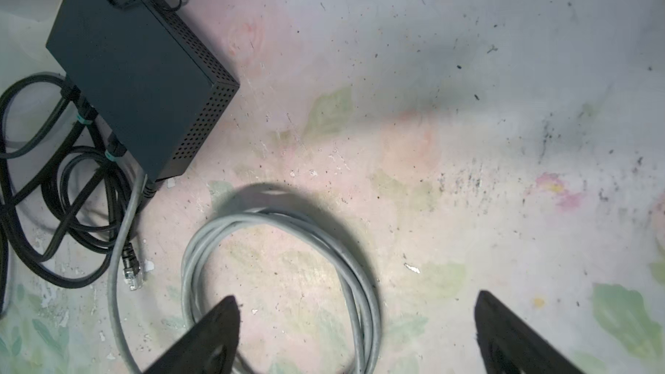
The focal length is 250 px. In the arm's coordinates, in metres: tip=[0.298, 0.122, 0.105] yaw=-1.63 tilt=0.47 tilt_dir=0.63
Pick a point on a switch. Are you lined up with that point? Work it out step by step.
Switch: at (136, 60)
Going straight down, the gripper lands at: (389, 224)
Offset right in the image ~ -0.195 m
Offset up in the image ~ 0.117 m
Image right, in the arm's axes = (cos(yaw), sin(yaw)) = (cos(-1.63), sin(-1.63)) = (-0.059, -0.998)
Image up, in the arm's axes = (-sin(yaw), cos(yaw)) = (0.998, -0.059)
Move = offset right * image right + offset up * image up = -0.195 * (-0.059, -0.998) + 0.117 * (0.998, -0.059) = (0.128, 0.188) m
New position = tip + move = (0.298, 0.122) + (0.128, 0.188) = (0.426, 0.310) m
Distance to move = sqrt(0.128**2 + 0.188**2) = 0.227 m
Lined up (within 0.02 m)? 0.227 >= 0.02, so no
